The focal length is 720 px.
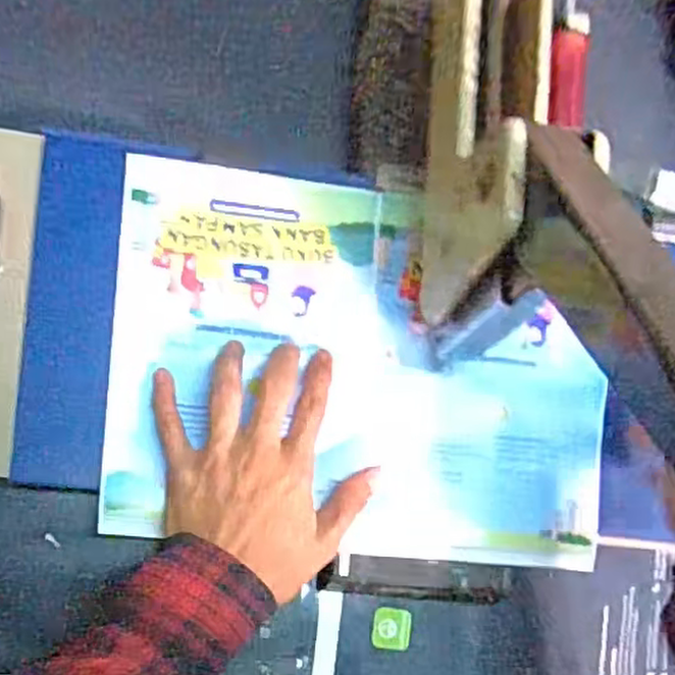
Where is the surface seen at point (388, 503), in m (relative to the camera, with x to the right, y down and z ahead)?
(0.031, 0.105, 0.434)

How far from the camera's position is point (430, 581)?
16.81 inches

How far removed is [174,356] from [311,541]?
13.5 cm

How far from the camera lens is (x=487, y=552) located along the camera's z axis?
43.6cm

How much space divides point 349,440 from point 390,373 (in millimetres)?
48

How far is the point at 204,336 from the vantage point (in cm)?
43.1

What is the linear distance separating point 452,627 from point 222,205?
29.9 centimetres

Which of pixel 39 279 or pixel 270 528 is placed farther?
pixel 39 279

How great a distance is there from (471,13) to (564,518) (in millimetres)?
288

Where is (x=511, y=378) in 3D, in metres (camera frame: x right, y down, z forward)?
(0.107, 0.035, 0.480)

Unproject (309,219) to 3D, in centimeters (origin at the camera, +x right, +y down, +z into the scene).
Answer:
(-2.1, -6.2, 47.2)

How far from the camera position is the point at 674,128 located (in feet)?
1.965

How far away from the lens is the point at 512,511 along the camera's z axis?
1.483 feet

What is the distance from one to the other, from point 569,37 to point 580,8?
3.8 centimetres

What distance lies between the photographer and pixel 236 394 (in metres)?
0.393

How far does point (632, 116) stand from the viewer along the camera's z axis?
59.3 cm

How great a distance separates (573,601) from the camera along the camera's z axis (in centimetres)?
46.4

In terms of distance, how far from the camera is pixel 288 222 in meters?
0.469

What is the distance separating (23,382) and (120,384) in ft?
0.179
